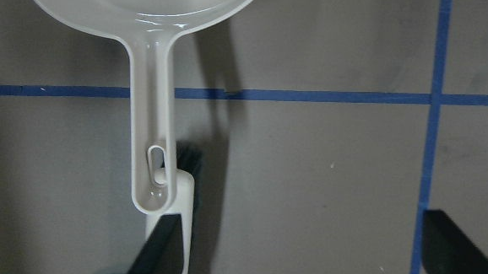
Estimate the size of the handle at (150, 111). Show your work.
Actual size ≈ 12.8 cm
Opposite edges: (148, 40), (154, 213)
Size in pixels = sqrt((154 - 148)^2 + (213 - 40)^2) = 173 px
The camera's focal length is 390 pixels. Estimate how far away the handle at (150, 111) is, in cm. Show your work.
Distance = focal length * actual size / size in pixels = 390 * 12.8 / 173 = 28.9 cm
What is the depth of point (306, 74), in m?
0.350
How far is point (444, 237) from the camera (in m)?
0.126
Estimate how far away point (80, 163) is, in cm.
37.6
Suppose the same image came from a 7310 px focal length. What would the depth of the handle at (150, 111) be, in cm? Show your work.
Distance = focal length * actual size / size in pixels = 7310 * 12.8 / 173 = 540.9 cm
